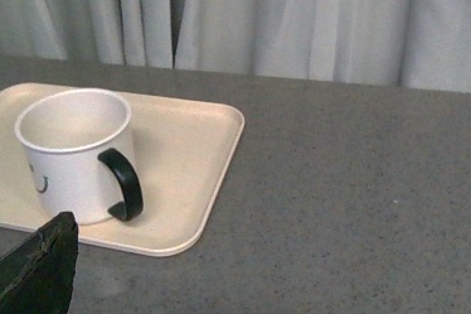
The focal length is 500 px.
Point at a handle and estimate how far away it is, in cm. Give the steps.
Location: (127, 208)
Edges: (115, 149), (128, 220)
Apparent span = √((128 - 115)² + (220 - 149)²) = 72 px
Real span ≈ 6.0 cm
Depth = focal length × real span / apparent span = 500 × 6.0 / 72 = 41.7 cm
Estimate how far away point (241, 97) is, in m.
0.622
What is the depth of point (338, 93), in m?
0.627
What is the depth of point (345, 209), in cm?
44.7
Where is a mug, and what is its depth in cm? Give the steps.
Location: (74, 135)
Edges: (69, 91), (86, 223)
Apparent span = √((86 - 69)² + (223 - 91)²) = 133 px
Real span ≈ 11.9 cm
Depth = focal length × real span / apparent span = 500 × 11.9 / 133 = 44.7 cm
